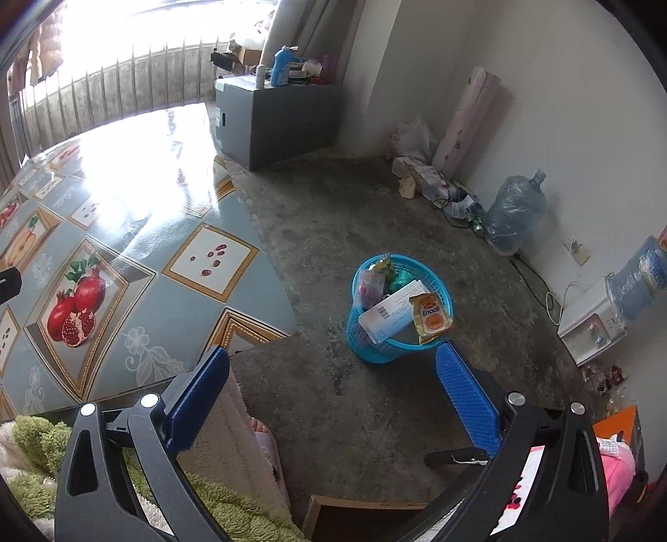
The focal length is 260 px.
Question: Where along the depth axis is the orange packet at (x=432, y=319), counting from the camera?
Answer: 0.532 metres

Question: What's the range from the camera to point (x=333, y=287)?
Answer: 0.812 metres

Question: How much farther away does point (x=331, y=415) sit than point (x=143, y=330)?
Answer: 0.429 metres

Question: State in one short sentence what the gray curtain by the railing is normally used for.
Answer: It is used to block light and give privacy.

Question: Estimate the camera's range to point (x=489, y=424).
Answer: 0.060 metres

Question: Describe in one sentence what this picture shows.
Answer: A room with a bare gray floor is seen past two dark gripper jaws with blue pads, with a fruit-patterned tablecloth on the left, a filled blue basket in the middle, and large water bottles along the wall on the right.

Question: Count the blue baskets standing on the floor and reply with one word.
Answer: One

